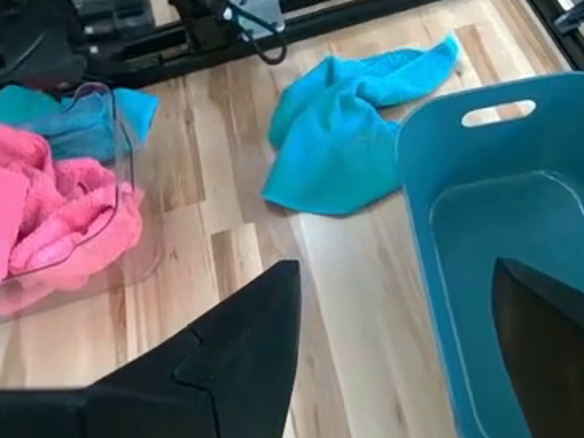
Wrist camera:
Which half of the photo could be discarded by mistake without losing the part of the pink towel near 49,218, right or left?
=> right
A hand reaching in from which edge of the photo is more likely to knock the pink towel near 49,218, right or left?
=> left
